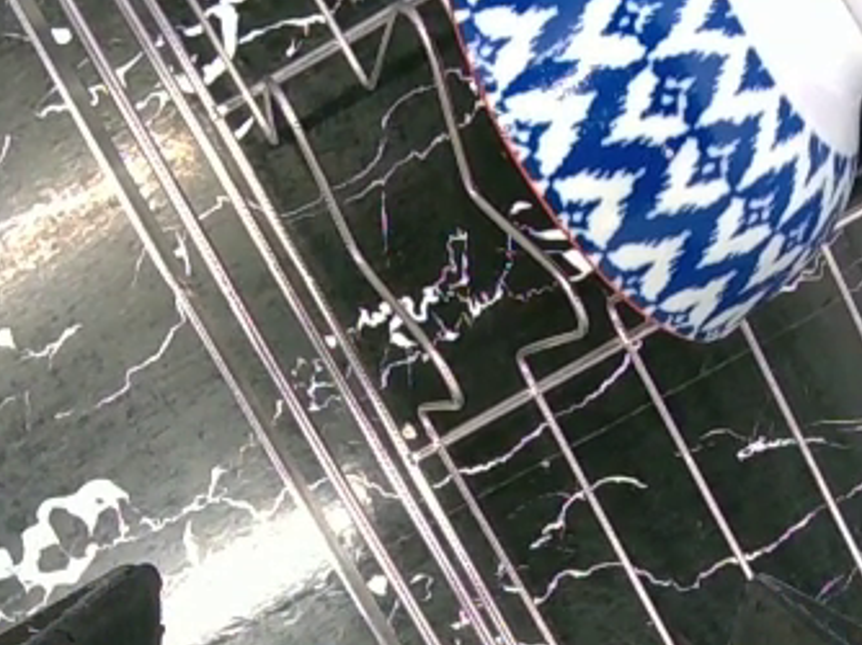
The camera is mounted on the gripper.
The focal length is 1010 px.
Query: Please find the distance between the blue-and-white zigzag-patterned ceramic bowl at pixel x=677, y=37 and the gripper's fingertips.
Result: It measures 11.0 cm.
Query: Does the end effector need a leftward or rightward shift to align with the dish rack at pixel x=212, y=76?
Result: The dish rack at pixel x=212, y=76? left.
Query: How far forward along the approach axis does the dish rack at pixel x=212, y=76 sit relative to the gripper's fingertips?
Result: 19.9 cm ahead.
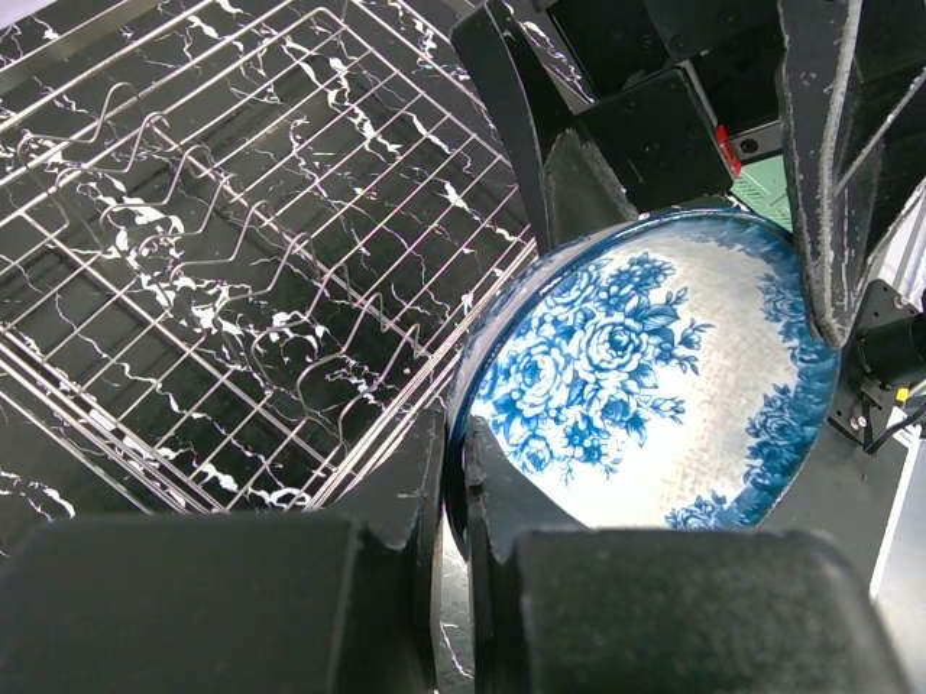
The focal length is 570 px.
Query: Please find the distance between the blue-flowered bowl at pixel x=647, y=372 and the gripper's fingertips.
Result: It measures 6.7 cm.
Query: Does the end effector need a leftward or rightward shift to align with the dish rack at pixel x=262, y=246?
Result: The dish rack at pixel x=262, y=246? left.
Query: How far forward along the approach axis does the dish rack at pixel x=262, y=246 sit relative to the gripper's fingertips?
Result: 26.7 cm ahead.
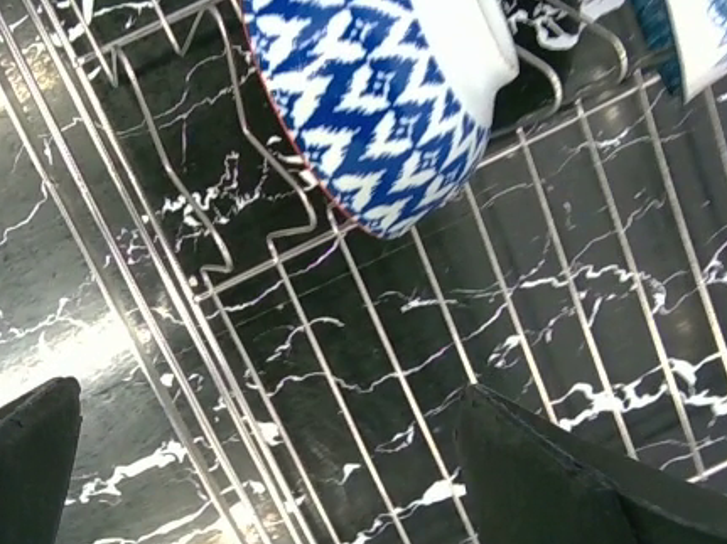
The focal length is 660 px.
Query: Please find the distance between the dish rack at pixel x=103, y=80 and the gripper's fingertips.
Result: It measures 20.3 cm.
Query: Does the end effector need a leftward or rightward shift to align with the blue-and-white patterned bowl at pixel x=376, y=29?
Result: The blue-and-white patterned bowl at pixel x=376, y=29? right.
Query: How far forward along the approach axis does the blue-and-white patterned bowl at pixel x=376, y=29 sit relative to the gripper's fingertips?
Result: 9.7 cm ahead.
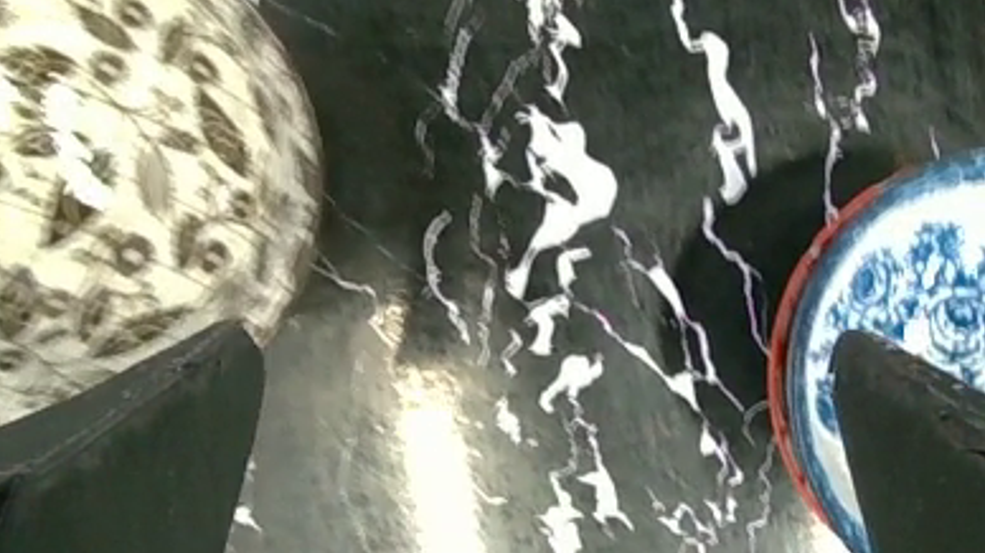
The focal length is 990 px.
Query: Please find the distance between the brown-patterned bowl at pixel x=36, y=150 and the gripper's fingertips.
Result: It measures 17.2 cm.
